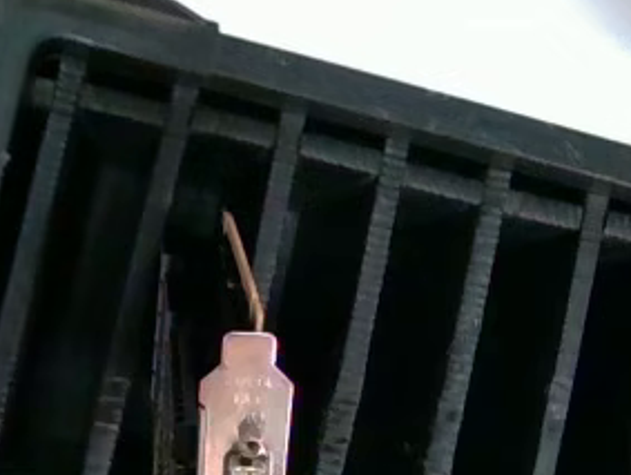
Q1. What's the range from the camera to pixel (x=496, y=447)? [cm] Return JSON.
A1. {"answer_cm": 35}

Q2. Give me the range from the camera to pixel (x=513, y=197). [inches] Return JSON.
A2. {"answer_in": 13}

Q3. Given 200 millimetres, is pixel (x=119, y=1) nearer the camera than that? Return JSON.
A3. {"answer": false}

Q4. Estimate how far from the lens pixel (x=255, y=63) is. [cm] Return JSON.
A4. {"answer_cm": 29}

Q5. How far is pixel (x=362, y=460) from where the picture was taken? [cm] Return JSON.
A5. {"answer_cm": 35}

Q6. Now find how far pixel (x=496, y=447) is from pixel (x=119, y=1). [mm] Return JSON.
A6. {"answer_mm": 220}

